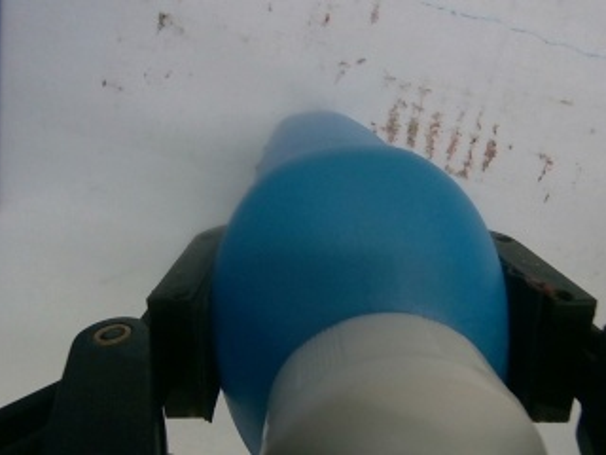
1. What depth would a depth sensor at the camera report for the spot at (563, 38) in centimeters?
20.5 cm
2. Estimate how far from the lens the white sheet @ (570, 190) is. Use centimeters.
22.9 cm
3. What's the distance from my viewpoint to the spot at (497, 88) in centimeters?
21.2 cm
